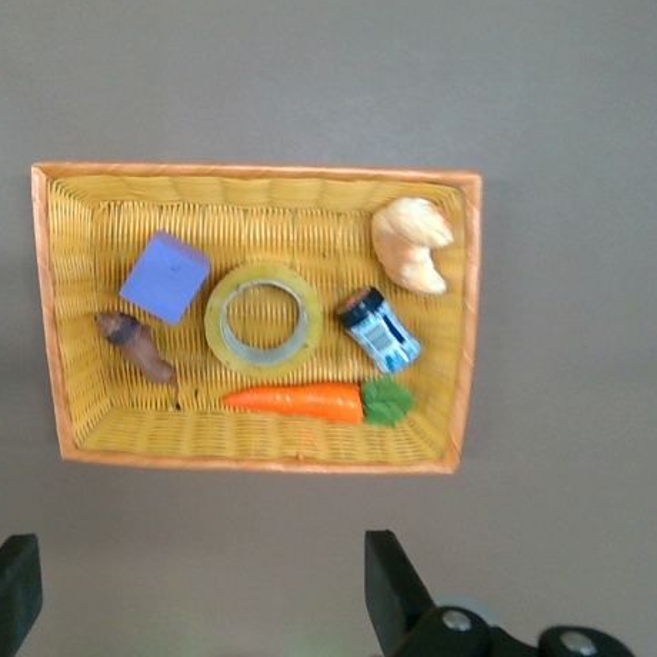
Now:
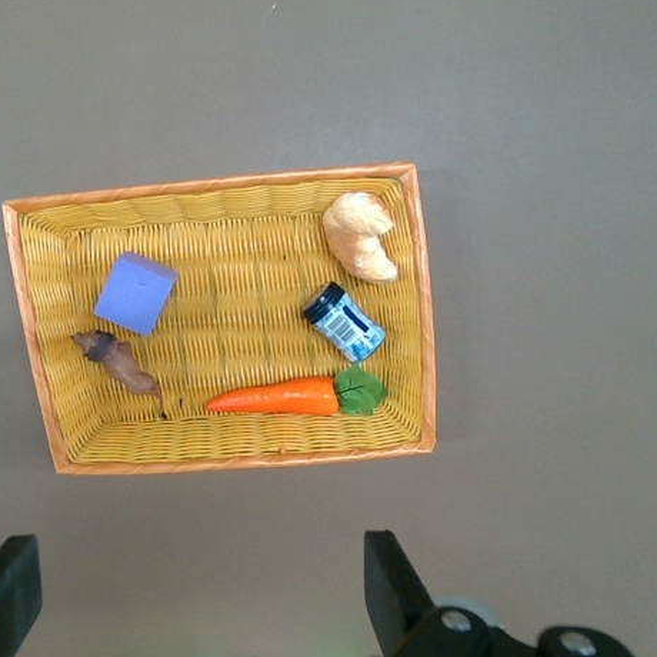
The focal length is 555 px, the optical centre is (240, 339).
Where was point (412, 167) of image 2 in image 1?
[477, 178]
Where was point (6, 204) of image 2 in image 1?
[36, 167]
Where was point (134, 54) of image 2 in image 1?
[188, 14]
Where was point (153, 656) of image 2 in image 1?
[138, 643]
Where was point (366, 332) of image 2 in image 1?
[402, 344]
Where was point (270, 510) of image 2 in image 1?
[276, 511]
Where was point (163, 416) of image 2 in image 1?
[177, 406]
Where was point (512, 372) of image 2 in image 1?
[539, 397]
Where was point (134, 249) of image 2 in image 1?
[166, 228]
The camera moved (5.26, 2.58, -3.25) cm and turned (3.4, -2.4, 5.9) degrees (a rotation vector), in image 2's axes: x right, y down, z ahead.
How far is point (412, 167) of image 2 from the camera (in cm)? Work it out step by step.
Match in image 1: (477, 178)
Lens distortion: small
With the camera's turn undone = (477, 178) rotated by (-3.4, 2.4, -5.9) degrees = (484, 186)
Shift in x = 484 - 412 = 72 px
Pixels from centre = 484 - 240 = 244 px
Depth = (focal length · move right - pixels from centre · move ahead) / shift = (555 · 5.26 - 244 · (-3.25)) / 72 = (2919.3 - (-793)) / 72 = 3712.3 / 72 = 51.6 cm
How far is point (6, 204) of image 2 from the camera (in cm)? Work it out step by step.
Match in image 1: (36, 167)
Lens distortion: small
With the camera's turn undone = (36, 167) rotated by (-3.4, 2.4, -5.9) degrees = (50, 225)
Shift in x = 50 - 6 = 44 px
Pixels from centre = 50 - 240 = -190 px
Depth = (focal length · move right - pixels from centre · move ahead) / shift = (555 · 5.26 - (-190) · (-3.25)) / 44 = (2919.3 - 617.5) / 44 = 2301.8 / 44 = 52.3 cm
